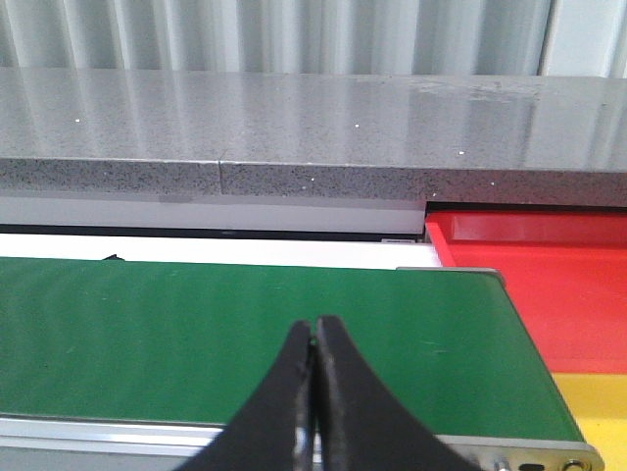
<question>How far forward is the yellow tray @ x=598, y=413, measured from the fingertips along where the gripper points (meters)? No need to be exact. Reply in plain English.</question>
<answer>Moving straight along its axis, the tool tip reaches the level of the yellow tray @ x=598, y=413 after 0.16 m.</answer>
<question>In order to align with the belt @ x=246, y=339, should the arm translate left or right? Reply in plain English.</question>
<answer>Relative to the end effector, the belt @ x=246, y=339 falls on the left.</answer>
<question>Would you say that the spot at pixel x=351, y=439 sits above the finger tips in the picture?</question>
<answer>No.</answer>
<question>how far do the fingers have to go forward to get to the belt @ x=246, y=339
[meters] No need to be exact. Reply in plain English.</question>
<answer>The along-axis distance from the fingertips to the belt @ x=246, y=339 works out to 0.15 m.</answer>
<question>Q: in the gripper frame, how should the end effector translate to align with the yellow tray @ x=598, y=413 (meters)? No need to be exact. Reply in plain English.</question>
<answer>In the wrist camera view, aligning the jaws with the yellow tray @ x=598, y=413 takes a move of 0.19 m right and 0.16 m down.</answer>
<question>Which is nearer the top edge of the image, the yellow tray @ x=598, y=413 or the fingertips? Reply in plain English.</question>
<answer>The fingertips are closer to the top edge than the yellow tray @ x=598, y=413.</answer>
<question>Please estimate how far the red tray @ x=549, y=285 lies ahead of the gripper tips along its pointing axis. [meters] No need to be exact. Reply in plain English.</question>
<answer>Looking down the gripper's axis, the fingertips are behind the red tray @ x=549, y=285 by 0.32 m.</answer>
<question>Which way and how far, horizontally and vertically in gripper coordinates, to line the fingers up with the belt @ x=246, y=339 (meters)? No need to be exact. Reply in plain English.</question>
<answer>The alignment correction needed for the belt @ x=246, y=339 in the gripper frame is 0.04 m left and 0.10 m down.</answer>
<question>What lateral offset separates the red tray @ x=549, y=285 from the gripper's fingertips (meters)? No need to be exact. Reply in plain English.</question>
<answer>The side-to-side move that centers the gripper on the red tray @ x=549, y=285 is 0.23 m right.</answer>
